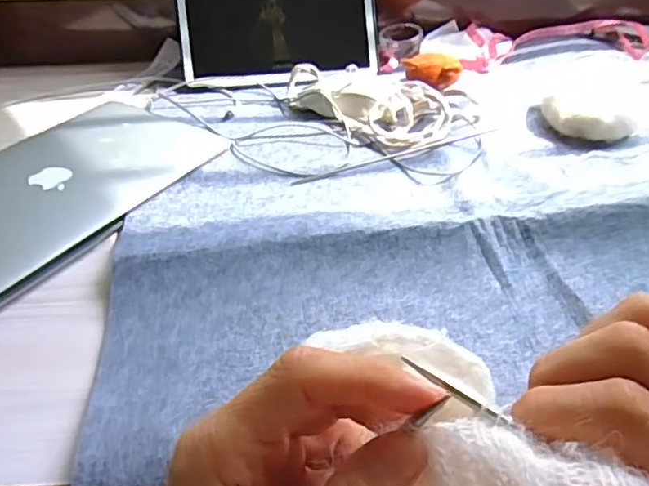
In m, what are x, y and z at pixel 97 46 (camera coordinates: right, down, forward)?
(-0.336, -0.289, 0.888)

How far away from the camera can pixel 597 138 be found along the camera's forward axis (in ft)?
2.012

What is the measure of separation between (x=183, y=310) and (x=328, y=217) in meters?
0.145

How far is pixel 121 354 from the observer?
1.346ft

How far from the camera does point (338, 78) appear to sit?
66.2cm

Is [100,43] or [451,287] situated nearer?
[451,287]

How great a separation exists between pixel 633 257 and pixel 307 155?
1.036 feet

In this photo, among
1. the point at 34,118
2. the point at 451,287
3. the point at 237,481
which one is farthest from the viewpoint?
the point at 34,118

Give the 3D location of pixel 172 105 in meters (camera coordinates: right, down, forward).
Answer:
(-0.173, -0.155, 0.676)

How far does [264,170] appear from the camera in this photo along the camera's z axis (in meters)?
0.592

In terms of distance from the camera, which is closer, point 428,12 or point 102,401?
point 102,401

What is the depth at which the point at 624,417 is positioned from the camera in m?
0.156

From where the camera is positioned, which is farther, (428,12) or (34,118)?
(428,12)

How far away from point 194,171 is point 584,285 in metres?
0.367

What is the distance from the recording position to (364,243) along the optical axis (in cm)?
47.9

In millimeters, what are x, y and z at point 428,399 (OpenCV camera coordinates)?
(28, 43, 158)

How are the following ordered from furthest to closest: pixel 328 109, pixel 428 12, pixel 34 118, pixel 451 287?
1. pixel 428 12
2. pixel 34 118
3. pixel 328 109
4. pixel 451 287

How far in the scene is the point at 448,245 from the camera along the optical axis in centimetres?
48.0

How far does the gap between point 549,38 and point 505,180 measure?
0.354 m

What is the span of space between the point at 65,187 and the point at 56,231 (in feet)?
0.194

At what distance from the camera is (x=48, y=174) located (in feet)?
1.845

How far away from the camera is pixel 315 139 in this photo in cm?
63.0

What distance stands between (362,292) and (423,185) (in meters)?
0.157
